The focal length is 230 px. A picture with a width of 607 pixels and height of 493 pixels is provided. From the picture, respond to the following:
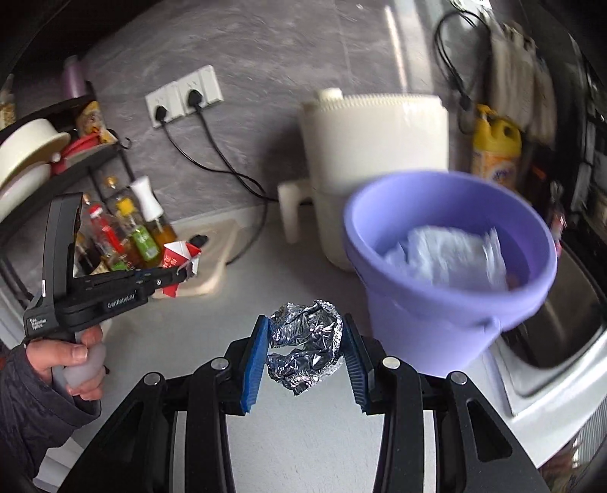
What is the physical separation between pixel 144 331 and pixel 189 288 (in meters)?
0.13

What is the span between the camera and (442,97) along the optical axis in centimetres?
34.3

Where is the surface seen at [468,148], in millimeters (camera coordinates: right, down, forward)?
(395, -266, 406)

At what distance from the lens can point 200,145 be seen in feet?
1.41

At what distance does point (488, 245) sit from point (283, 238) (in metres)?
0.38

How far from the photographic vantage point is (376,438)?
17.5 centimetres

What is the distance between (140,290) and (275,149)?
1.314 ft

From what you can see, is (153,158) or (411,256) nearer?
(411,256)

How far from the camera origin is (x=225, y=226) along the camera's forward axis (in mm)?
512

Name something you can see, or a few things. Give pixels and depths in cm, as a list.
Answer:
- purple bucket [448,296]: 10.5 cm
- foil ball [303,341]: 10.9 cm

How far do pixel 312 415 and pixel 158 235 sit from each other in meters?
0.51

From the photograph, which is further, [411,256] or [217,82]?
[217,82]

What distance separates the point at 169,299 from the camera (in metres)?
0.40

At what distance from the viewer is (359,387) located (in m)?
0.07

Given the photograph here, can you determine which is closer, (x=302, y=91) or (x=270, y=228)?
(x=302, y=91)

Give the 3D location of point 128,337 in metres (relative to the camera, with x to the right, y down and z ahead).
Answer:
(-0.333, 0.148, 0.331)

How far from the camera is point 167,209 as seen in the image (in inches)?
20.82

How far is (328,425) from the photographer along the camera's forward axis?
7.76 inches
